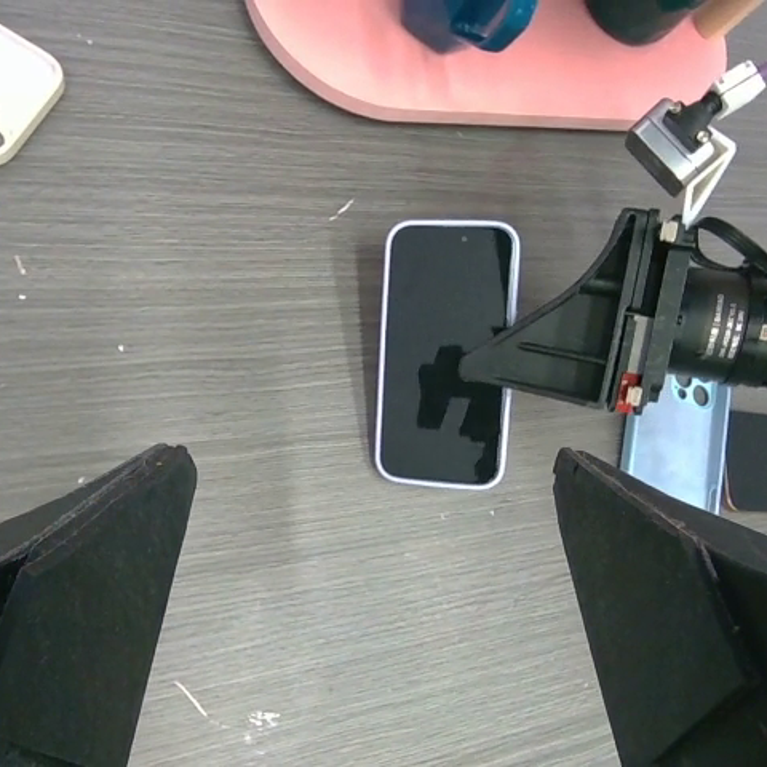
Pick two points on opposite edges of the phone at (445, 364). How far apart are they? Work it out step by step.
Real size ≈ 15.6 cm
Endpoints: (438, 487), (454, 221)
Size in pixels = √((454 - 438)² + (487 - 221)²) = 266 px
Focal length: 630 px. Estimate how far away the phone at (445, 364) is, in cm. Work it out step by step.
Depth = focal length · real size / size in pixels = 630 · 15.6 / 266 = 36.9 cm
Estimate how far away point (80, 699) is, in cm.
9.4
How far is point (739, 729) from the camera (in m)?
0.076
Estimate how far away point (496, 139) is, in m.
0.453
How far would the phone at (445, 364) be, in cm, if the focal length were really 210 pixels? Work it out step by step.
Depth = focal length · real size / size in pixels = 210 · 15.6 / 266 = 12.3 cm
